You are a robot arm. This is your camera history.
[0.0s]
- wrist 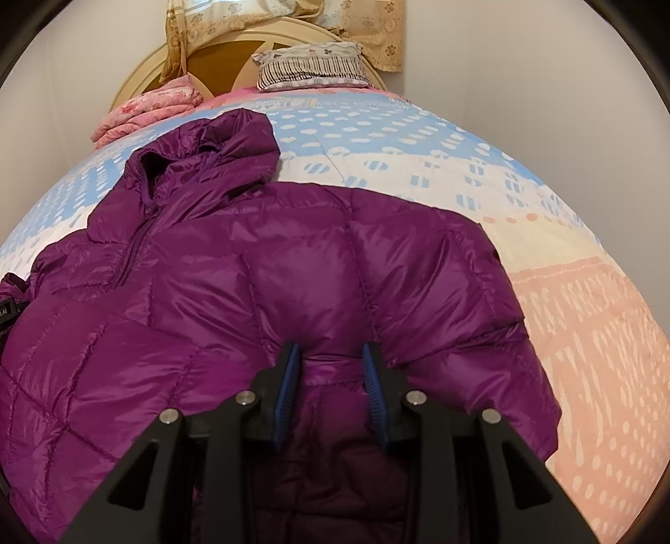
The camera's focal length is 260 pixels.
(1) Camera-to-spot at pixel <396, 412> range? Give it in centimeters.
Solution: The depth is 7.1 cm.
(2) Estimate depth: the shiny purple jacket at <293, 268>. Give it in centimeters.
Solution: Depth: 13.6 cm.
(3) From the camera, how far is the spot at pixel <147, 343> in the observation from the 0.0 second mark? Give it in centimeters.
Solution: About 11.0 cm from the camera.
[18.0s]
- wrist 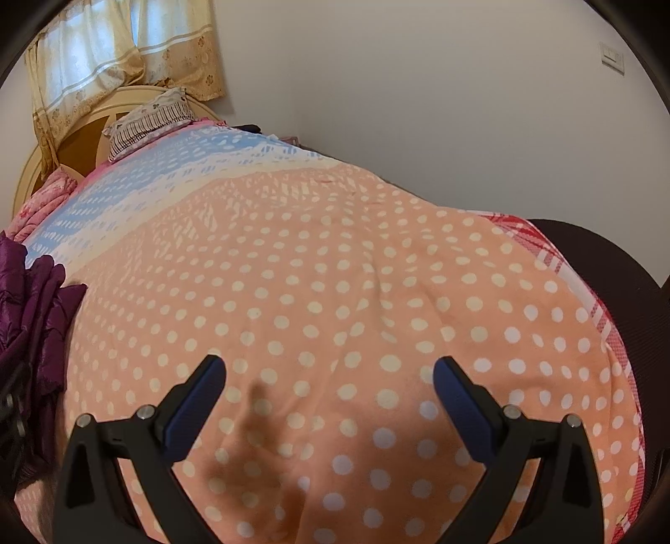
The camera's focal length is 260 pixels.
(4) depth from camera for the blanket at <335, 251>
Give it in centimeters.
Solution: Estimated at 20.7 cm.
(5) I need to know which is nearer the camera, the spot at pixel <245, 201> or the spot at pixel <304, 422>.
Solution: Closer: the spot at pixel <304, 422>
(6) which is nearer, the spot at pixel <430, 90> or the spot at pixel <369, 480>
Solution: The spot at pixel <369, 480>, I think.
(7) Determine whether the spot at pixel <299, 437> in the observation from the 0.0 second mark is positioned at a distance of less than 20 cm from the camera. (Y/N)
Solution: Y.
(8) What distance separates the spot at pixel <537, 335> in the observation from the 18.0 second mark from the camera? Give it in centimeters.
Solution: Estimated at 12.3 cm.
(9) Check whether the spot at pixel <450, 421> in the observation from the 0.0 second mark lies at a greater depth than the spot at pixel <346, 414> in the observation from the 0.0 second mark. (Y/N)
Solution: N.
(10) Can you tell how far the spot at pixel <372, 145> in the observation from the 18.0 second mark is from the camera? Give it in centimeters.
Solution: Somewhere near 122.4 cm.
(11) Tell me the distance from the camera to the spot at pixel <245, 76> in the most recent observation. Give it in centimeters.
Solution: The camera is 129.0 cm from the spot at pixel <245, 76> in the most recent observation.
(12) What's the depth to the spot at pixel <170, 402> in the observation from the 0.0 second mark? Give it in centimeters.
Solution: 9.0 cm from the camera.
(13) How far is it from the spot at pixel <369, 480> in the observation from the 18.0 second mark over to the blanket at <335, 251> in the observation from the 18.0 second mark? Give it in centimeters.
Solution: My estimate is 16.4 cm.
